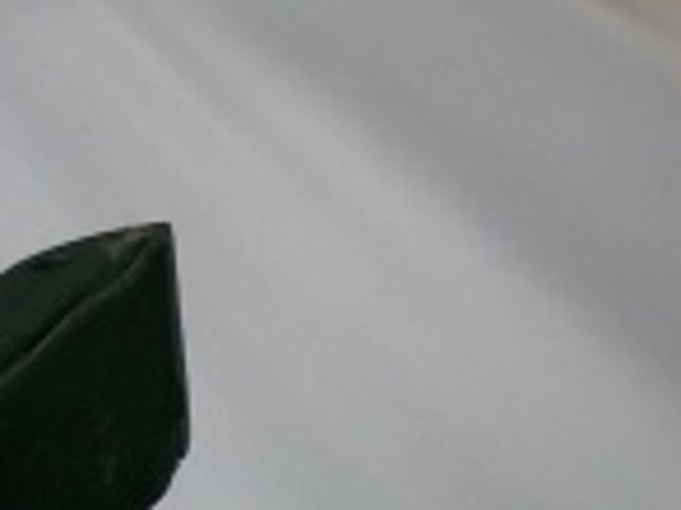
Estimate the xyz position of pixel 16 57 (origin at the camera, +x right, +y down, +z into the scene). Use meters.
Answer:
(-0.098, -0.062, 0.339)

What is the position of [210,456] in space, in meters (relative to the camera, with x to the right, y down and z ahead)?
(-0.025, 0.041, 0.221)

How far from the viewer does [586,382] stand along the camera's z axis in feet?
0.669

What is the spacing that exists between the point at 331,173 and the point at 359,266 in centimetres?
3.4

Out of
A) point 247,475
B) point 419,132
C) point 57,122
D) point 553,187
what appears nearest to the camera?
point 247,475

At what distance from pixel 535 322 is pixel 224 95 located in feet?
0.415

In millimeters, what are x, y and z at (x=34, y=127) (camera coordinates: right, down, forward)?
(-84, -37, 312)

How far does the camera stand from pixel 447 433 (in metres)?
0.207

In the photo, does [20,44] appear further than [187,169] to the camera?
Yes

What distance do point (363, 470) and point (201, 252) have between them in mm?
78

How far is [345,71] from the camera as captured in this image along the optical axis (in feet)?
0.959

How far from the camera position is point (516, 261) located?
229 millimetres

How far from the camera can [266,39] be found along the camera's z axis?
0.312 meters

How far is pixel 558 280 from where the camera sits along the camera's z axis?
0.223 meters

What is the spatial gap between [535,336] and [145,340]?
0.460 feet

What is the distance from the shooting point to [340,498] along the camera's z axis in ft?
0.673

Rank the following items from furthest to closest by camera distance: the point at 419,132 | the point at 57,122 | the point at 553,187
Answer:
the point at 57,122 > the point at 419,132 > the point at 553,187

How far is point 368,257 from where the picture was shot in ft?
0.800

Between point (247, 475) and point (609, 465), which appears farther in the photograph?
point (247, 475)

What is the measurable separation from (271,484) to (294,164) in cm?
9.2

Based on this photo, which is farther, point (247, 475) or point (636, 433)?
point (247, 475)

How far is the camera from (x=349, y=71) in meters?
0.292

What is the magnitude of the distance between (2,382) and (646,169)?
0.193m
